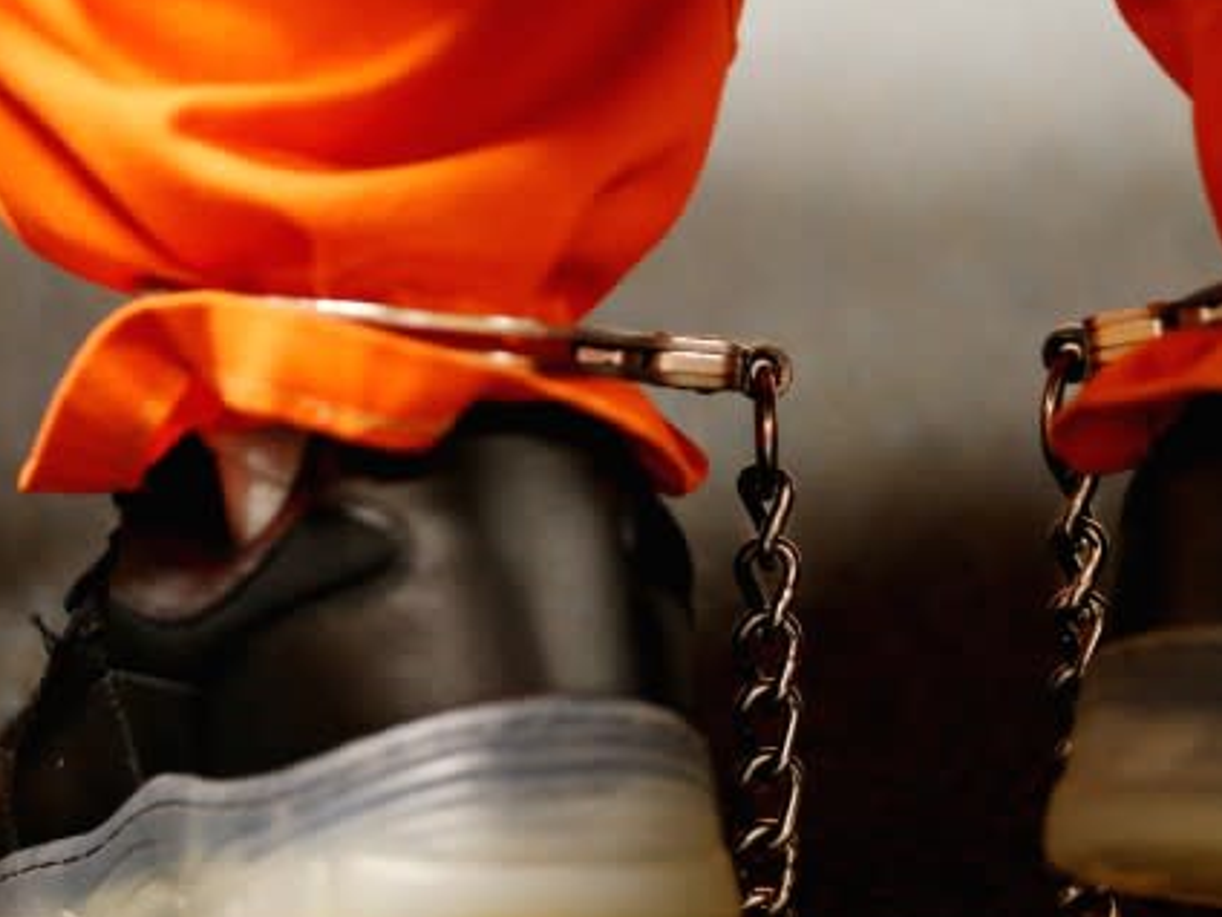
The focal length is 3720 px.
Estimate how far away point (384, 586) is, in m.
0.735
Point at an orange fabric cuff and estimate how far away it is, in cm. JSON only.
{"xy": [295, 384], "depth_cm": 73.1}
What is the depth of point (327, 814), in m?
0.724
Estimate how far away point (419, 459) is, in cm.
74.1
